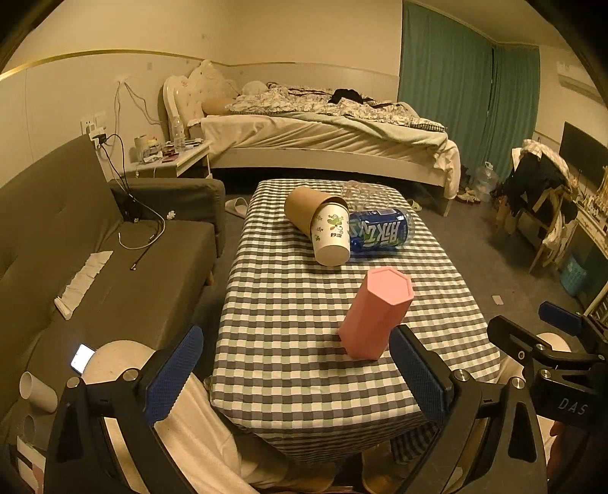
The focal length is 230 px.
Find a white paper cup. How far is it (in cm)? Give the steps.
Position in the image: (330, 237)
Edge pixels: (328, 202), (331, 266)
Size in pixels = √((331 - 328)² + (266 - 202)²) = 64 px
True size ≈ 10.1 cm
Depth = focal length · true size / size in pixels = 230 · 10.1 / 64 = 36.3 cm
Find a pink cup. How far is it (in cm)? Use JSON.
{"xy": [385, 295], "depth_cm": 19.8}
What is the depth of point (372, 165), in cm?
141.5
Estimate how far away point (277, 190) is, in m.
0.563
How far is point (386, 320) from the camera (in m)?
0.203
